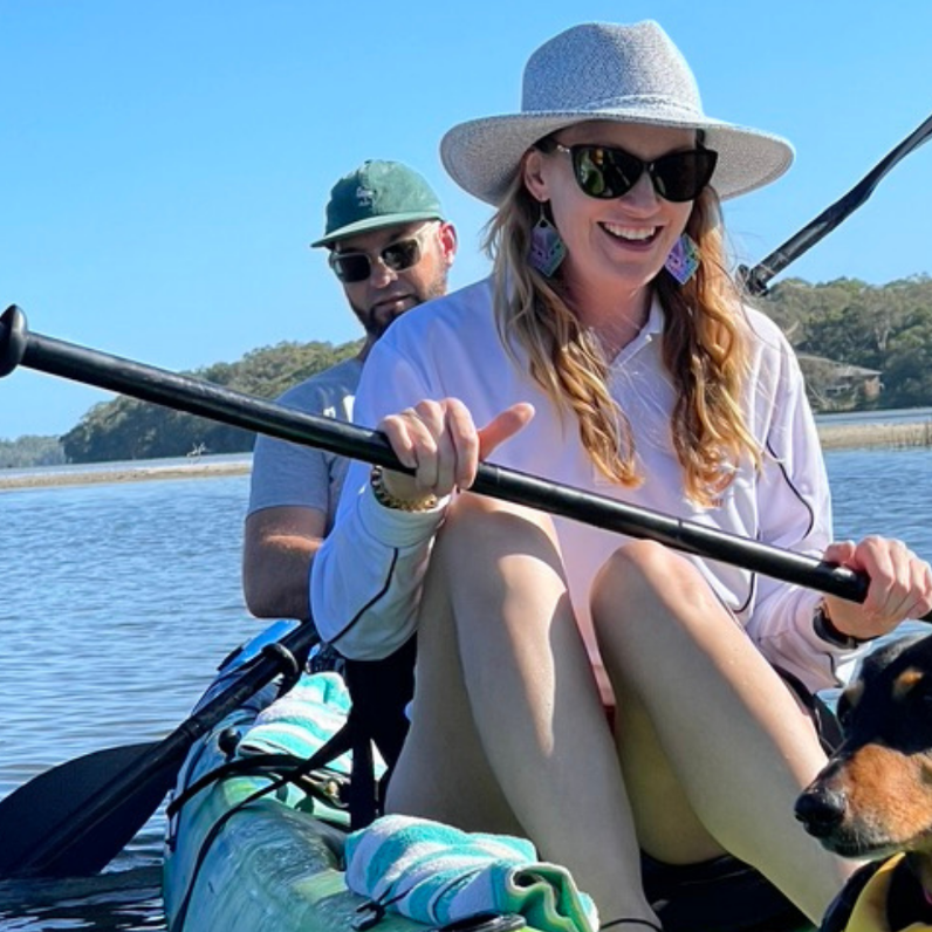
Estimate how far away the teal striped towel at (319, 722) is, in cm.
485.9
